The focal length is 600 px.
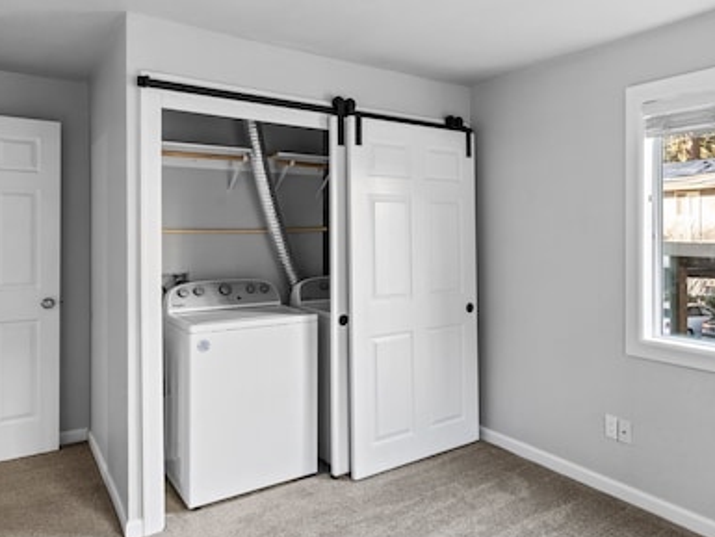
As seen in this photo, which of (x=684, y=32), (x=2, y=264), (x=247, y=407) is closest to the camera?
(x=684, y=32)

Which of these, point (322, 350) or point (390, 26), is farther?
point (322, 350)

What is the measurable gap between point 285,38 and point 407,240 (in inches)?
50.7

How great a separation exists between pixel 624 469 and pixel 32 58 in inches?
153

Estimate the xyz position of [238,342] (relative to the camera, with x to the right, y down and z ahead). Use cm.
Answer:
(-59, 37, 320)

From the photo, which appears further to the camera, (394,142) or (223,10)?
(394,142)

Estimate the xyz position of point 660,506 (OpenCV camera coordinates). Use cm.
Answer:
(144, 113, 277)

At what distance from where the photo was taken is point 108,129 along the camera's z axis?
3298 mm

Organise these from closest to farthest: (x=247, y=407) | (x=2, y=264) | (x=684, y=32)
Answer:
(x=684, y=32), (x=247, y=407), (x=2, y=264)

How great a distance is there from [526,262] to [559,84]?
1.04m

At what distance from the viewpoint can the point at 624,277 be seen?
2.88 metres

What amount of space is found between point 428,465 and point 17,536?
1981mm

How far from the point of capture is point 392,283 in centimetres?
348

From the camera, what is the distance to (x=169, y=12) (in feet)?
8.91

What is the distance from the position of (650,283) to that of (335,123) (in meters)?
1.85

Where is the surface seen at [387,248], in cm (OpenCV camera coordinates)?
(18, -12, 344)

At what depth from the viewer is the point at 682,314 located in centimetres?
281

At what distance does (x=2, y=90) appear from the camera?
12.9ft

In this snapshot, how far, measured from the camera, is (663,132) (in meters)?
2.71

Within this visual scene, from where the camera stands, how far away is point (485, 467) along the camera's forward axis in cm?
346

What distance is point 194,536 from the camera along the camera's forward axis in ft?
9.40

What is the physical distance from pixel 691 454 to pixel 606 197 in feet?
4.19

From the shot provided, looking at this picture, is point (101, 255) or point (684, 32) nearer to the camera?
point (684, 32)
